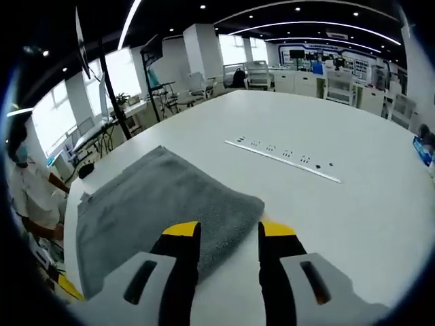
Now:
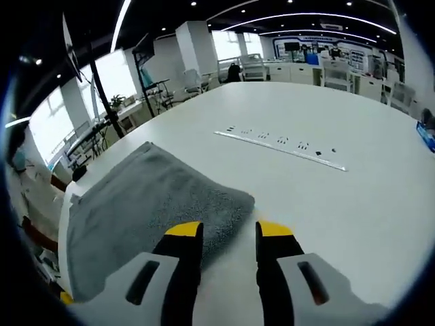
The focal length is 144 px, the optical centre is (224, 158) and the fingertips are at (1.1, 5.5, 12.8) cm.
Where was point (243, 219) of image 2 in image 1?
[253, 222]
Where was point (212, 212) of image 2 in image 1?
[229, 214]
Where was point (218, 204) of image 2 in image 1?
[234, 207]
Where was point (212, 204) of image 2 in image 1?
[229, 207]
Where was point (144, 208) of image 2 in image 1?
[162, 210]
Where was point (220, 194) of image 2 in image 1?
[235, 199]
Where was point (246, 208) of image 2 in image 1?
[257, 212]
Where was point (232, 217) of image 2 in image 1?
[245, 220]
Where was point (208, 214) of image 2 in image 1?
[225, 216]
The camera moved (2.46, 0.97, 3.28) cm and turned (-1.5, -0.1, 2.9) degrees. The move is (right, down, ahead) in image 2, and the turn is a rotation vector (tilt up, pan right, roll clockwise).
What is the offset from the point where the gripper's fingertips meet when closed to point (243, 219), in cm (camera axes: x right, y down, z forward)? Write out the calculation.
In image 1: (253, 222)
Lens distortion: too large to triangulate
Estimated depth: about 15.1 cm
Right of the camera: about 2.1 cm
Down from the camera: about 6.8 cm
Offset = (right, down, depth) - fingertips = (2.1, 6.8, 15.1) - (1.1, 5.5, 12.8) = (1.0, 1.3, 2.3) cm
If I closed now, would that point be between the fingertips? no
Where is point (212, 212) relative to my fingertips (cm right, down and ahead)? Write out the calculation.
In image 1: (229, 214)
Lens distortion: small
With the camera's turn undone = (229, 214) rotated by (1.5, 0.1, -2.9) degrees = (232, 209)
Parallax in x = 232 - 212 = 20 px
Pixels from centre = 232 - 224 = 8 px
Depth = (focal length * move right - pixels from centre * move ahead) / parallax = (144 * 2.46 - 8 * 3.28) / 20 = (354.24 - 26.24) / 20 = 328 / 20 = 16.4 cm
Right of the camera: about -1.5 cm
Down from the camera: about 6.5 cm
Offset = (right, down, depth) - fingertips = (-1.5, 6.5, 16.4) - (1.1, 5.5, 12.8) = (-2.6, 1.0, 3.6) cm
If I closed now, would that point be between the fingertips? no
